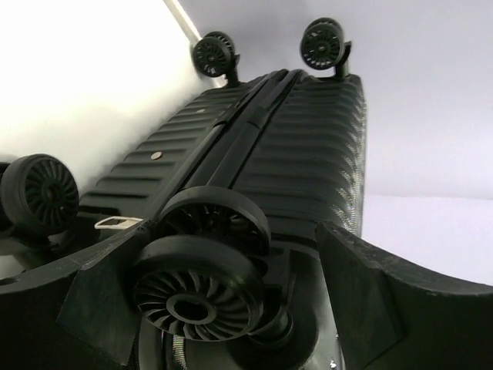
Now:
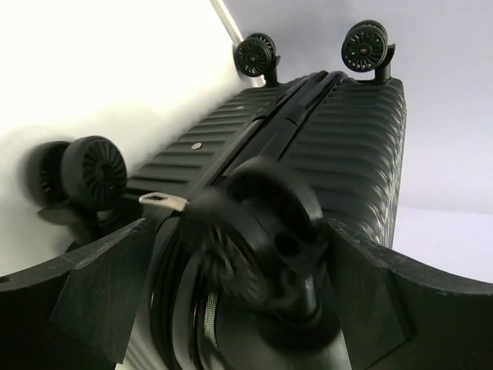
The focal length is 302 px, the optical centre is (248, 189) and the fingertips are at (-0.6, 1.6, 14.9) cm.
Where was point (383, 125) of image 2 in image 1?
[344, 124]
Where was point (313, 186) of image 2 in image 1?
[278, 195]
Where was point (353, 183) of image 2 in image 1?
[317, 188]
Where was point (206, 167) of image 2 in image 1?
[166, 179]
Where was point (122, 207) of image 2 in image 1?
[78, 227]
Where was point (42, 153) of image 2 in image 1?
out of view
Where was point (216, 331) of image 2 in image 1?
[187, 357]
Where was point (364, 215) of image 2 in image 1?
[332, 220]
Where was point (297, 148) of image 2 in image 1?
[261, 152]
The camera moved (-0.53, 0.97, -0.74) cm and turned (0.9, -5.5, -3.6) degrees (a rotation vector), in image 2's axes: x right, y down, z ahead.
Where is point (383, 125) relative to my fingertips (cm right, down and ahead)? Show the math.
In image 1: (344, 124)
Lens distortion: small
With the camera's turn undone = (344, 124) rotated by (-0.9, 5.5, 3.6) degrees = (381, 134)
Shift in y = 134 - 125 = 9 px, too small to triangulate
Estimated depth ≈ 27.2 cm
Right of the camera = (x - centre x) · depth / focal length = (383 - 248) · 27.2 / 302 = 12.2 cm
Down from the camera = (y - centre y) · depth / focal length = (125 - 189) · 27.2 / 302 = -5.8 cm
Offset = (right, down, depth) - fingertips = (12.2, -5.8, 27.2) - (-0.6, 1.6, 14.9) = (12.8, -7.4, 12.3) cm
Would the fingertips close on that exact spot? no
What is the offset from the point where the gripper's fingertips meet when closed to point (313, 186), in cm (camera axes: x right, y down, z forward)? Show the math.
In image 1: (278, 195)
Lens distortion: small, but the point shifts too little to triangulate reliably
Estimated depth ≈ 20.6 cm
Right of the camera = (x - centre x) · depth / focal length = (313 - 248) · 20.6 / 302 = 4.4 cm
Down from the camera = (y - centre y) · depth / focal length = (186 - 189) · 20.6 / 302 = -0.2 cm
Offset = (right, down, depth) - fingertips = (4.4, -0.2, 20.6) - (-0.6, 1.6, 14.9) = (5.0, -1.8, 5.7) cm
Would the fingertips close on that exact spot? no
